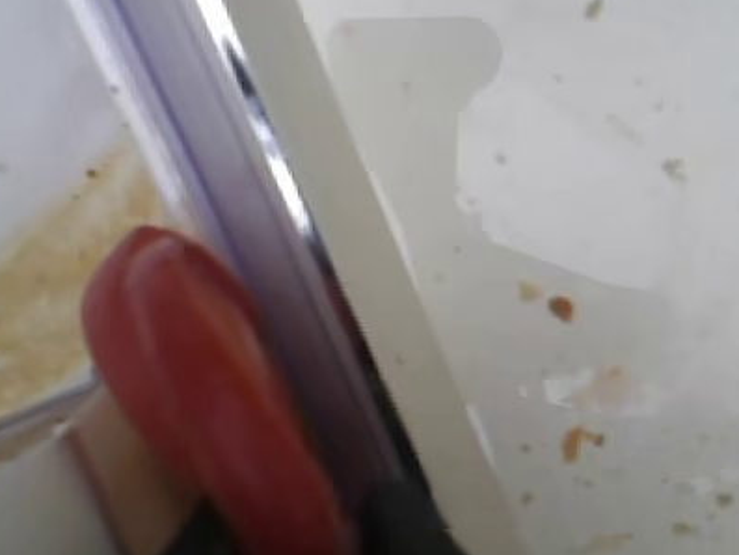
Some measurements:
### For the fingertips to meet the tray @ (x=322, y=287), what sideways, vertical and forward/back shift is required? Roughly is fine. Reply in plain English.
Roughly 0.00 metres to the right, 0.02 metres up and 0.04 metres forward.

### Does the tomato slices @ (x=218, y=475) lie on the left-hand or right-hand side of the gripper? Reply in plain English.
Easy: left.

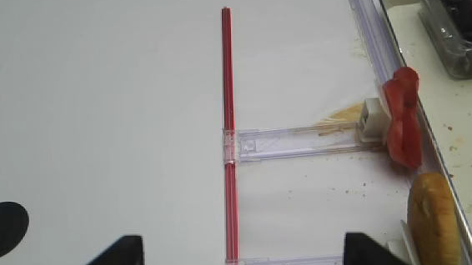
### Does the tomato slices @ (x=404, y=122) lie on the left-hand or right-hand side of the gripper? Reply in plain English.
Easy: right.

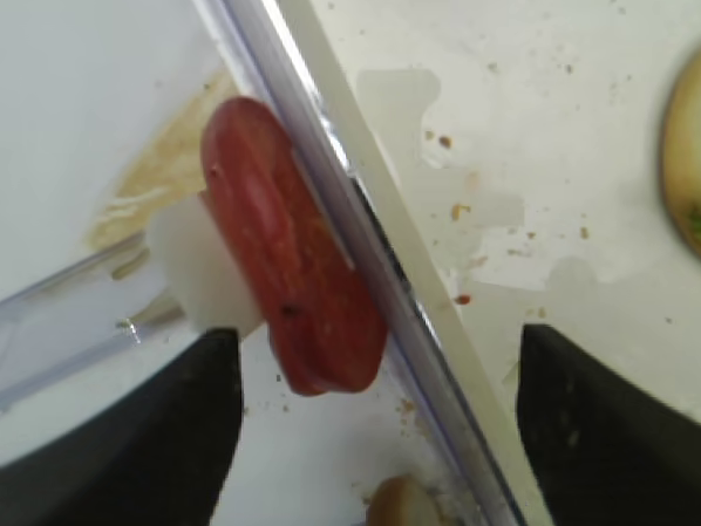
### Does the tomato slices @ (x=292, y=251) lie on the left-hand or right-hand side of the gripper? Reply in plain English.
Easy: left.

